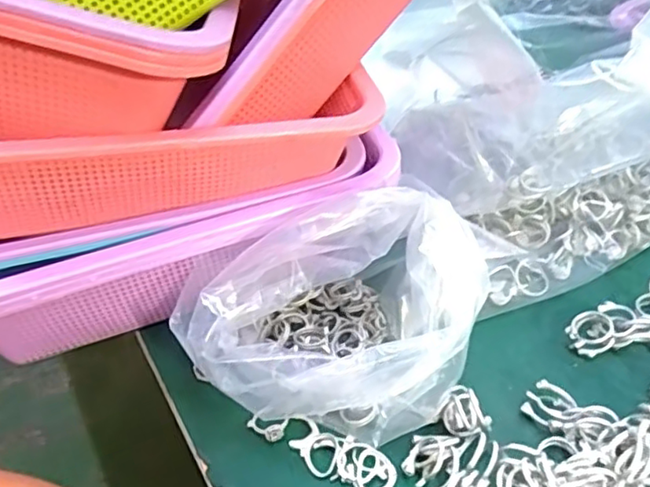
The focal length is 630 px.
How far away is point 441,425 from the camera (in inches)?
13.51

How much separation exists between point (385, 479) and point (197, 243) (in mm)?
163

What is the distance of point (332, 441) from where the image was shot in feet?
1.119

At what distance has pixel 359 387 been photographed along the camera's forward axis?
0.312 meters

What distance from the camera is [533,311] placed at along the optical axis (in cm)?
40.9

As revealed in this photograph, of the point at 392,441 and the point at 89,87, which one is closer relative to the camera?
the point at 89,87

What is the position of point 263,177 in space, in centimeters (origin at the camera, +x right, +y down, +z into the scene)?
(-3.7, -4.0, 37.7)

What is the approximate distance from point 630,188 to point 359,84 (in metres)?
0.211

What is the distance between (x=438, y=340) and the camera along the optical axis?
1.007 ft

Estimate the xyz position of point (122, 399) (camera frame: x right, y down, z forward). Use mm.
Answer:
(-415, 319, 1281)

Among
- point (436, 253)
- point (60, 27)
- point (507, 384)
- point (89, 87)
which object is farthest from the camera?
point (507, 384)

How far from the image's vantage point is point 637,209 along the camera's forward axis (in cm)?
44.1

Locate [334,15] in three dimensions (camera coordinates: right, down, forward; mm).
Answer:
(5, -123, 337)

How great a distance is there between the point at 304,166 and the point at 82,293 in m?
0.147

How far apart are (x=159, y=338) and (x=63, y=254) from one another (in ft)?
0.296

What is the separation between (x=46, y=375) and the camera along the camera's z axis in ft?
4.244

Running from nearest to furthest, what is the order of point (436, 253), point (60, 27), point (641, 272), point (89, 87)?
point (60, 27)
point (89, 87)
point (436, 253)
point (641, 272)

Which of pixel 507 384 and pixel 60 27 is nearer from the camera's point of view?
pixel 60 27

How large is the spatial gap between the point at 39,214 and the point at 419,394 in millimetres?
228

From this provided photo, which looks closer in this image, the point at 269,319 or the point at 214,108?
the point at 214,108

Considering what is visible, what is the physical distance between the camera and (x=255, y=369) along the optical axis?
32.4 centimetres

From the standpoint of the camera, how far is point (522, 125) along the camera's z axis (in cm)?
43.4

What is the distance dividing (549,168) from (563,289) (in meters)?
0.085
